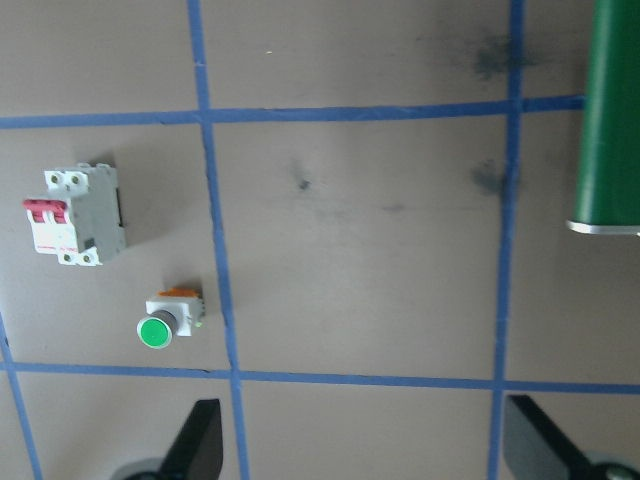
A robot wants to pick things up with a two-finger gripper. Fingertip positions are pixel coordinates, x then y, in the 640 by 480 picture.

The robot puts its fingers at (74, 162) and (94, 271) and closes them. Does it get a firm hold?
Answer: Yes

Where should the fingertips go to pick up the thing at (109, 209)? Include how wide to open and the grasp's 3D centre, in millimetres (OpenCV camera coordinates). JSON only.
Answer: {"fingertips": [[71, 163], [75, 271]], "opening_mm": 90, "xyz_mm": [-204, -15, 373]}

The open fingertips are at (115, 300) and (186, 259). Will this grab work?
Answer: No

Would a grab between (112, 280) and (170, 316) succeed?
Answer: No

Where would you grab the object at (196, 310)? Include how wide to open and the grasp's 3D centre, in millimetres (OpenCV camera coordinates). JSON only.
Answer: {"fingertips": [[140, 291], [196, 345]], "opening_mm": 66, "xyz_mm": [-135, 70, 397]}

